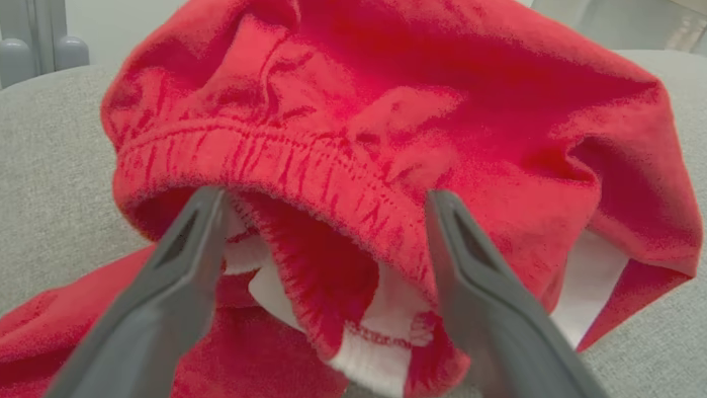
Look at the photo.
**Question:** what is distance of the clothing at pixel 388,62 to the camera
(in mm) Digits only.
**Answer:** 139

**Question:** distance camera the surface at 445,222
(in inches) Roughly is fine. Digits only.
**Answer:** 4

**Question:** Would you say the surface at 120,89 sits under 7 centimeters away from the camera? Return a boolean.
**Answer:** false

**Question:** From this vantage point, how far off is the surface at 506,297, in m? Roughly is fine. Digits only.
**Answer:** 0.08

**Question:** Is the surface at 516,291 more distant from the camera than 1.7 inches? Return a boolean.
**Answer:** true

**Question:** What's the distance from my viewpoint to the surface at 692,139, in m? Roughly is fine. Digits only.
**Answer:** 0.49

